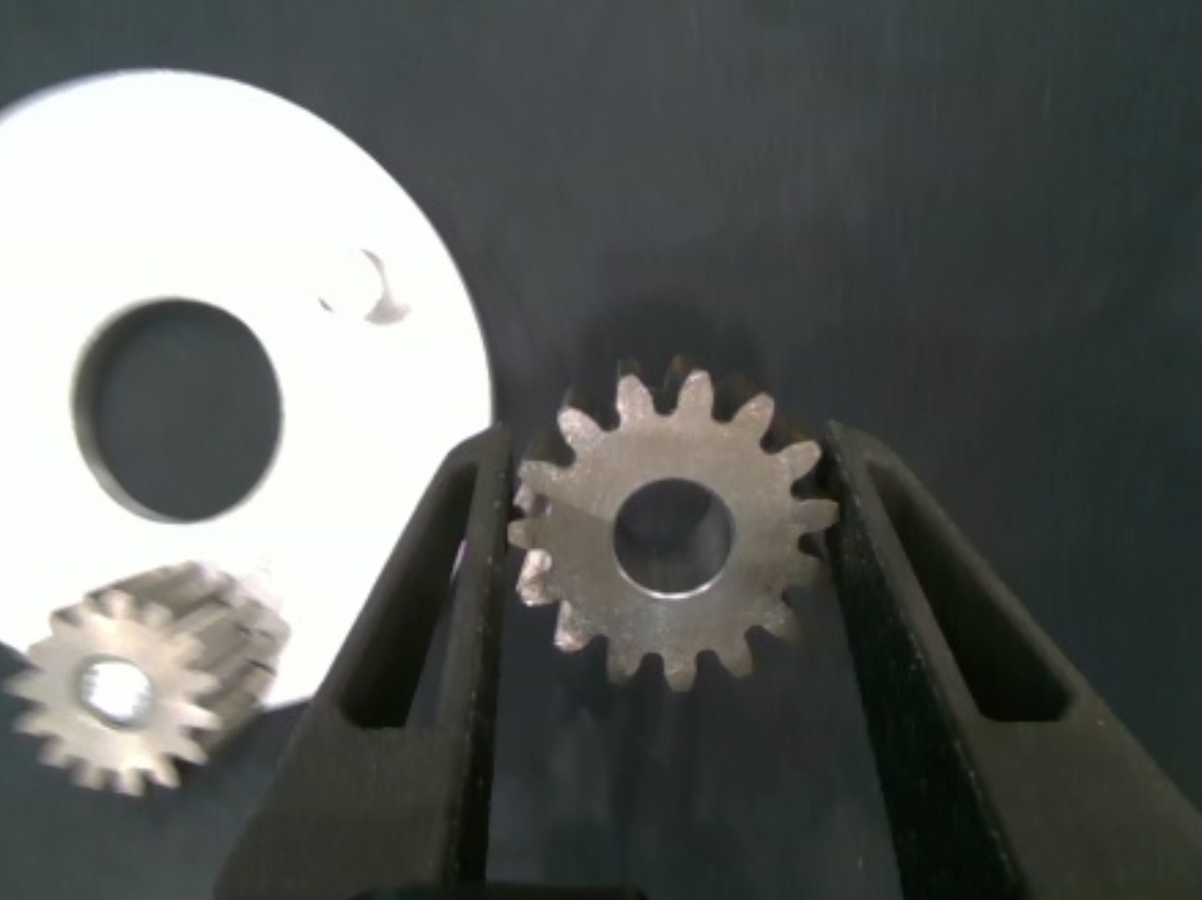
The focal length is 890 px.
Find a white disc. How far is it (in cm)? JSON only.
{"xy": [157, 187], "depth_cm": 18.7}
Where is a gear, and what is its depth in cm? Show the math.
Position in the image: (149, 673)
Endpoints: (81, 601), (214, 750)
Apparent span = sqrt((214 - 81)^2 + (750 - 601)^2) = 200 px
Real span: about 3.9 cm
Distance = focal length * real span / apparent span = 890 * 3.9 / 200 = 17.4 cm
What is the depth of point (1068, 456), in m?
0.188
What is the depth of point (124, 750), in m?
0.177
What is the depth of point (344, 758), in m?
0.073
